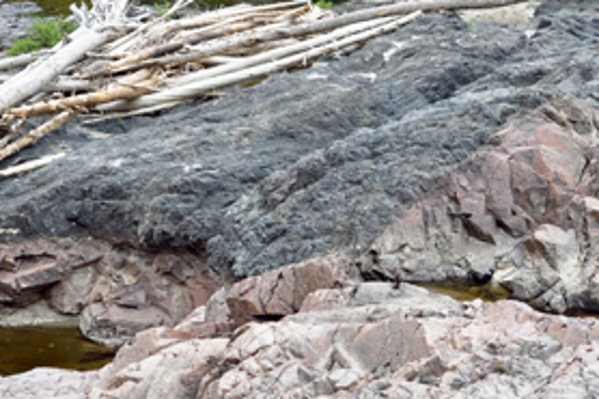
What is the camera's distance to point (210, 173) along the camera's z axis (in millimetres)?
9561

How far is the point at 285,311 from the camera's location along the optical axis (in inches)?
295

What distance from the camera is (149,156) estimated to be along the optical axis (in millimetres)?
9988

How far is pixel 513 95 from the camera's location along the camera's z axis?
978 cm

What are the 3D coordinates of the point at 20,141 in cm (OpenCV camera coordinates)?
(-354, -73, 1035)

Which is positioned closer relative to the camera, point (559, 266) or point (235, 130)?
point (559, 266)

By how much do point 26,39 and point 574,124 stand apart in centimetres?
1170

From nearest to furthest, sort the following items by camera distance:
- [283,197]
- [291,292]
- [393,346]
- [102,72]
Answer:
[393,346]
[291,292]
[283,197]
[102,72]

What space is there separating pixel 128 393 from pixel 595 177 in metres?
4.96

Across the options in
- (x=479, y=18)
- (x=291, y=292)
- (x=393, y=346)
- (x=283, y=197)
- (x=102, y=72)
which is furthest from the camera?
(x=479, y=18)

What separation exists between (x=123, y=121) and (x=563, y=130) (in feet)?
19.4

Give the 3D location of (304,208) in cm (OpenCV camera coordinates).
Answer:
(5, 8, 889)

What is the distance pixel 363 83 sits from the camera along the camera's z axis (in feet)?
38.8

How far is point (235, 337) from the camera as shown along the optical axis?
6.56m

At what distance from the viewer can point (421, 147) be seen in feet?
30.1

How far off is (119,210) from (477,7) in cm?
840

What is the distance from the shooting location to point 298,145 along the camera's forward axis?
1022 centimetres

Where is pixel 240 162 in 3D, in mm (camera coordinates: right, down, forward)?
(-697, -432, 9770)

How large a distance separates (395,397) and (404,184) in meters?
3.90

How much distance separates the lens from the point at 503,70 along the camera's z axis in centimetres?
1147

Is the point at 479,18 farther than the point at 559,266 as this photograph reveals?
Yes

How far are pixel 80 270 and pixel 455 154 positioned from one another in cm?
432

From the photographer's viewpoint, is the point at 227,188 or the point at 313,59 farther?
the point at 313,59
